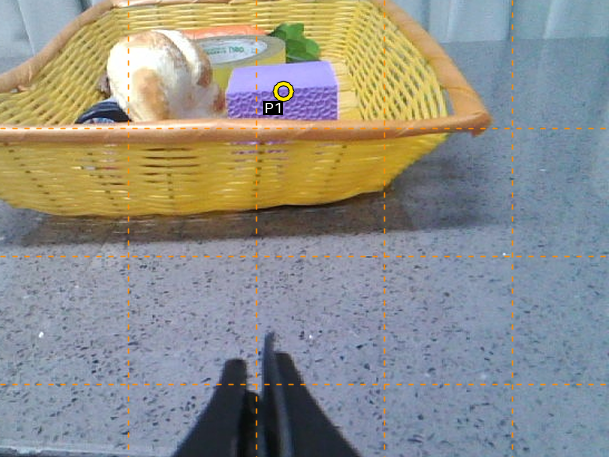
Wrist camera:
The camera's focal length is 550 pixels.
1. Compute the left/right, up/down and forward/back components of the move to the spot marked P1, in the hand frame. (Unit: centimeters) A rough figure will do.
To get to the spot marked P1: 1 cm right, 5 cm up and 20 cm forward.
